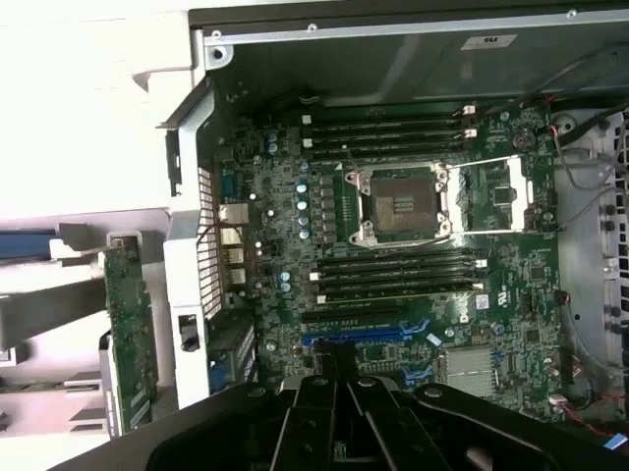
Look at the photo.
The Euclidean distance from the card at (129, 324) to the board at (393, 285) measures 23cm.
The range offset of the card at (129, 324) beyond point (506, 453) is 23cm.
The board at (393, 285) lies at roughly 35cm from the camera.
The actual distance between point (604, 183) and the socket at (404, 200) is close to 20cm.
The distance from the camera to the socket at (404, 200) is 35cm.
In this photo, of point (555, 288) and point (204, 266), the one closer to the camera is point (204, 266).
